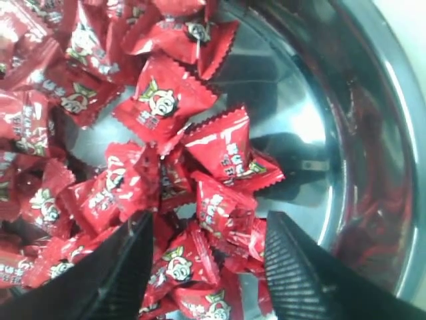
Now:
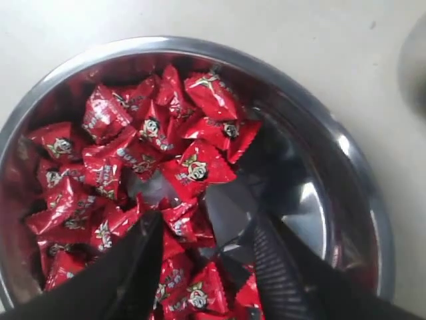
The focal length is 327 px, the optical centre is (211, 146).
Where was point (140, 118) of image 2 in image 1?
[65, 30]
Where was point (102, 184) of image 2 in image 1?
[24, 134]
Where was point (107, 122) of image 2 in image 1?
[15, 38]
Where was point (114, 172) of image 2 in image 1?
[38, 116]
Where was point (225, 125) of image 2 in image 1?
[189, 25]
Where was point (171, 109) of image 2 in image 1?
[109, 12]
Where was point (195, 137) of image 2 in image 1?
[148, 49]
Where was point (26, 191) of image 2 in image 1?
out of view
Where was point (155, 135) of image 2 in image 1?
[89, 51]
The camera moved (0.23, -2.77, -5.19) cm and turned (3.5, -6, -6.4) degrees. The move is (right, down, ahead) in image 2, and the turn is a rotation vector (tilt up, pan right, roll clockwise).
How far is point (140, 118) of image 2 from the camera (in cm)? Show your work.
Same point in image 1: (65, 30)
Lens distortion: small
Corrected for the turn = (65, 30) rotated by (-3.5, 6, 6.4) degrees = (119, 43)
Disparity in y = 43 − 118 = -75 px
Pixels from centre = 43 − 146 = -103 px
Depth = (focal length × move down − pixels from centre × move ahead) / disparity = (327 × (-2.77) − (-103) × (-5.19)) / (-75) = (-905.79 − 534.57) / (-75) = -1440.36 / (-75) = 19.2 cm
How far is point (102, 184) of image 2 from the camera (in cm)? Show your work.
Same point in image 1: (24, 134)
Lens distortion: small
Corrected for the turn = (24, 134) rotated by (-3.5, 6, 6.4) degrees = (69, 136)
Disparity in y = 136 − 184 = -48 px
Pixels from centre = 136 − 146 = -10 px
Depth = (focal length × move down − pixels from centre × move ahead) / disparity = (327 × (-2.77) − (-10) × (-5.19)) / (-48) = (-905.79 − 51.9) / (-48) = -957.69 / (-48) = 20.0 cm
